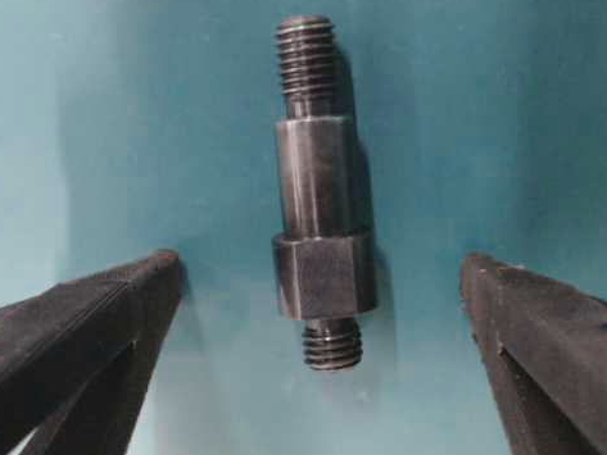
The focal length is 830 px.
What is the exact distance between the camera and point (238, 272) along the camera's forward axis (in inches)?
6.36

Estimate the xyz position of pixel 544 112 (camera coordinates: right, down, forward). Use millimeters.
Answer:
(45, -21, 154)

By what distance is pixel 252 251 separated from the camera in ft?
0.527

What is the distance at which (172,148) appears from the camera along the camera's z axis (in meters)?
0.159

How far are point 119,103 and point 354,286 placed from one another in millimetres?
56

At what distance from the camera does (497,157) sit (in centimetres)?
15.6

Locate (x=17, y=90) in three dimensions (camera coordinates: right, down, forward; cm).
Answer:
(-5.3, -2.6, 15.8)

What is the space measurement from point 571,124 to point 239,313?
73mm

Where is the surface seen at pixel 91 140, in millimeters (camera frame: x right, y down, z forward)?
(-40, -16, 159)

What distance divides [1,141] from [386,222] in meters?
0.075

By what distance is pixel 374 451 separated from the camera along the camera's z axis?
16.8cm

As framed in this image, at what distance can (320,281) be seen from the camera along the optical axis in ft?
0.480

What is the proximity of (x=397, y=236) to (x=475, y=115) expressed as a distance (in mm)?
27

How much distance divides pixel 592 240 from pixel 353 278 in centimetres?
4.9

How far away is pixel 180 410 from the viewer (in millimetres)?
169

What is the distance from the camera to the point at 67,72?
0.157 metres

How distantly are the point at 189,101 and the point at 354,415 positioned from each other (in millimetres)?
70

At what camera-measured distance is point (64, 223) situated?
0.163 metres
